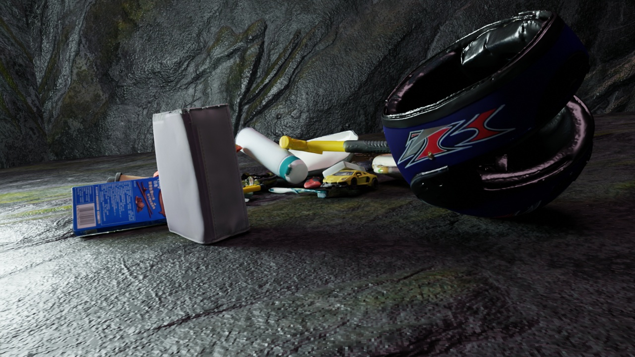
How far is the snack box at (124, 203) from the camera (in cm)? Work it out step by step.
Opposite edges: (72, 212), (161, 198)
Real span parallel to the image plane ~ 15.9 cm
Span in pixels = sqrt((161 - 72)**2 + (212 - 198)**2) = 90 px
Focal length ~ 460 px
Distance = focal length * real span / span in pixels = 460 * 15.9 / 90 = 81.3 cm
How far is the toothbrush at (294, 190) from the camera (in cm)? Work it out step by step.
Opposite edges: (268, 190), (328, 193)
Real span parallel to the image plane ~ 12.8 cm
Span in pixels = sqrt((328 - 268)**2 + (193 - 190)**2) = 60 px
Distance = focal length * real span / span in pixels = 460 * 12.8 / 60 = 98.1 cm
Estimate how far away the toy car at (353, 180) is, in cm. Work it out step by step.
Opposite edges: (323, 179), (377, 179)
Real span parallel to the image plane ~ 11.2 cm
Span in pixels = 377 - 323 = 54 px
Distance = focal length * real span / span in pixels = 460 * 11.2 / 54 = 95.4 cm
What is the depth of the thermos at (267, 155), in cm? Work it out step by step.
Opposite edges: (237, 133), (305, 178)
Real span parallel to the image plane ~ 20.0 cm
Span in pixels = sqrt((305 - 237)**2 + (178 - 133)**2) = 82 px
Distance = focal length * real span / span in pixels = 460 * 20.0 / 82 = 112.2 cm
